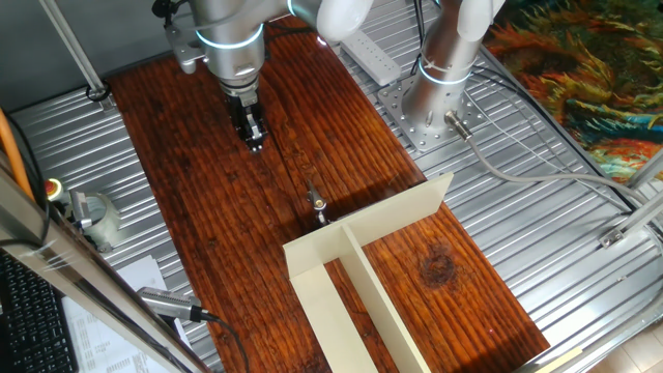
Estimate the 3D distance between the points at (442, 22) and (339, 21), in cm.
41.4
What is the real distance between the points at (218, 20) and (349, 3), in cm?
18.4
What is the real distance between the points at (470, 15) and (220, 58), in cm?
49.6
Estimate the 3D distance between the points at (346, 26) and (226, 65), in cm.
20.0
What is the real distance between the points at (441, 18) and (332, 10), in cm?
42.9
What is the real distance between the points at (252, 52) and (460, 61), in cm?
51.7
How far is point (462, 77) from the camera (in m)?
1.10
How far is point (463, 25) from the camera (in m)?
0.95
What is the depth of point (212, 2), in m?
0.64
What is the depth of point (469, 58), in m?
1.05
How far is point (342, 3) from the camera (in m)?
0.64
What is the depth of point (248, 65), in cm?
75.4
